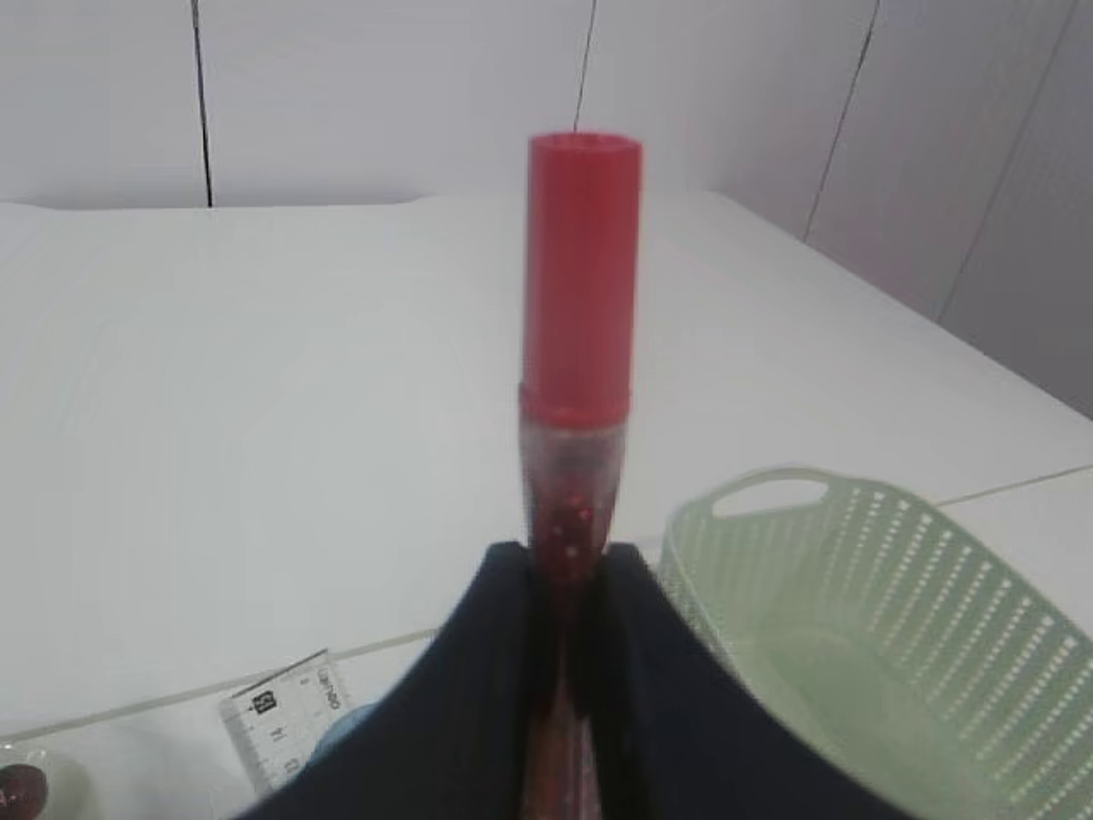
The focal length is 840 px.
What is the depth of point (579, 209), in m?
0.090
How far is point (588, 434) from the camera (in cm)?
9.9
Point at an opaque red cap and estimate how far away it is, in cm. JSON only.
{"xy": [583, 175], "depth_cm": 8.9}
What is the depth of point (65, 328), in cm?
61.1
